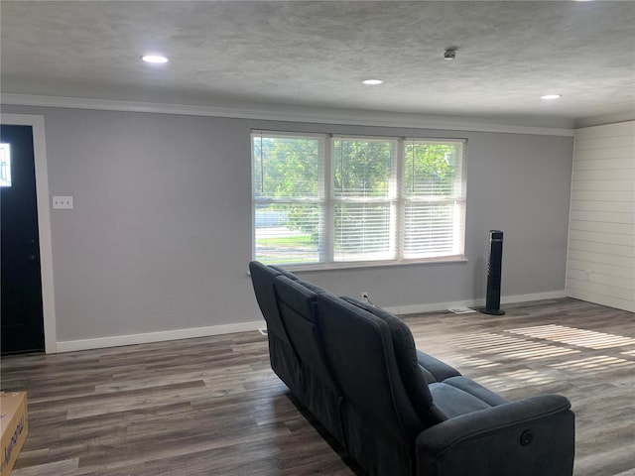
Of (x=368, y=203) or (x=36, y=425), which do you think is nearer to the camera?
(x=36, y=425)

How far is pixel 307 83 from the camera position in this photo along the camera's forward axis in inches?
151

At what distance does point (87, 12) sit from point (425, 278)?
4438mm

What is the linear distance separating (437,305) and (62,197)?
4242mm

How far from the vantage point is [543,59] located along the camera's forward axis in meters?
3.14

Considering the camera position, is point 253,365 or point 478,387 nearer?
point 478,387

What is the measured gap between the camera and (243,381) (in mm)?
3566

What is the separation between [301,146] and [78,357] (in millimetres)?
2931

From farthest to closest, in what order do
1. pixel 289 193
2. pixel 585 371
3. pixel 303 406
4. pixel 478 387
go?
pixel 289 193
pixel 585 371
pixel 303 406
pixel 478 387

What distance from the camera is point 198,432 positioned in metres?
2.82

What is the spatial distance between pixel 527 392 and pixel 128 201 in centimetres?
372

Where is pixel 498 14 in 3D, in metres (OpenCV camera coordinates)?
(0.91, -1.12, 2.32)

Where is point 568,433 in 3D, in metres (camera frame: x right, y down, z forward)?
(1.07, 0.83, 1.97)

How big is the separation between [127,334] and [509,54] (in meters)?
3.97

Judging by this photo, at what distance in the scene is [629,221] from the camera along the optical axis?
5.59 m

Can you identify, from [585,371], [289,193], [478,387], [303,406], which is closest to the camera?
[478,387]

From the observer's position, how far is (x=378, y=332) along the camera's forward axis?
5.75 feet

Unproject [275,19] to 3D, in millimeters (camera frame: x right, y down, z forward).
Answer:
(-218, -1133, 2400)

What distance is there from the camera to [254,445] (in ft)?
8.76

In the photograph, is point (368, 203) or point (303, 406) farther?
point (368, 203)

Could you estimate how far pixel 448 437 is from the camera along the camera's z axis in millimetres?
1713

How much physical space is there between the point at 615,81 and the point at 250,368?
12.6 ft

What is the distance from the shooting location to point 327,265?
204 inches
